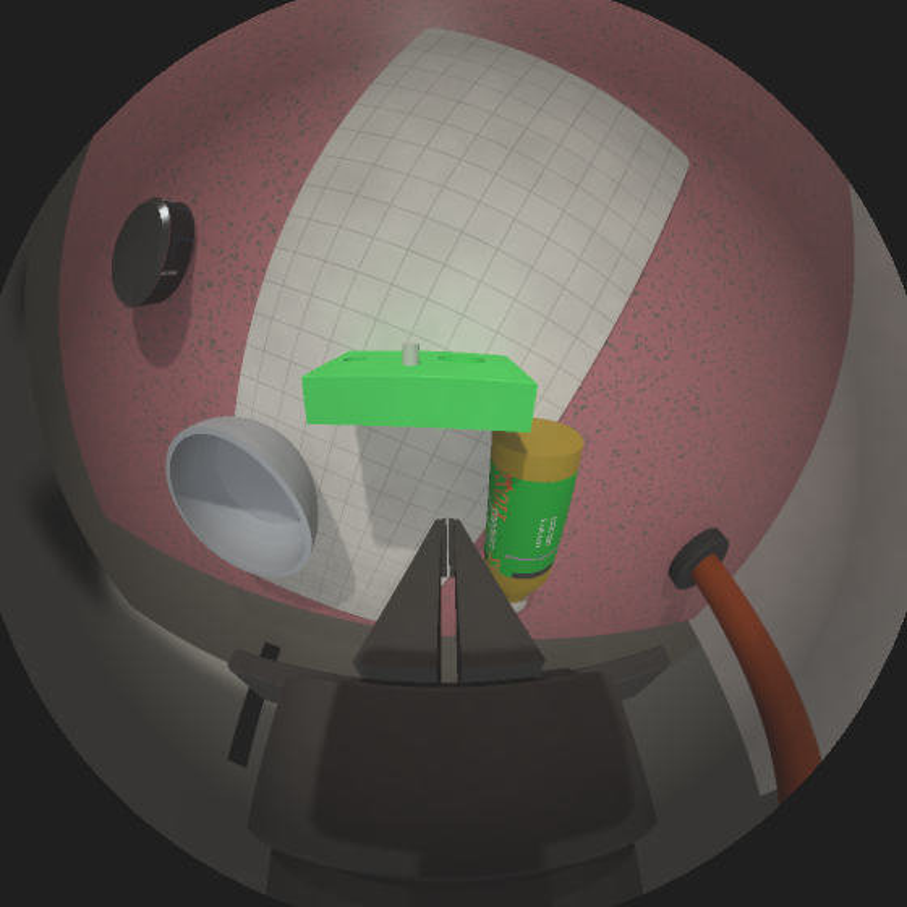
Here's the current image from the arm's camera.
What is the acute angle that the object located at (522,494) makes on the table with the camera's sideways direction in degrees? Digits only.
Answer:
89
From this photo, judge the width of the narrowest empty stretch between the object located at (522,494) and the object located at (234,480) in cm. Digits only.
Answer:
11
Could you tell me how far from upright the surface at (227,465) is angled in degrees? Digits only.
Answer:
90
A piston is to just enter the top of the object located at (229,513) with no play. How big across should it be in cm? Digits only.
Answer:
12
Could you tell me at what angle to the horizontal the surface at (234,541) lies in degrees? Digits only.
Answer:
77
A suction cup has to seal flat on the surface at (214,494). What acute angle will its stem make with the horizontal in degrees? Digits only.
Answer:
27
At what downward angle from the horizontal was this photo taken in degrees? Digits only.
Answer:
62
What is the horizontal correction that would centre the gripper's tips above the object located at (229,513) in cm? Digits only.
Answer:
16
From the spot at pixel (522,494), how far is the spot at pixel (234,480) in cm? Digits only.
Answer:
23
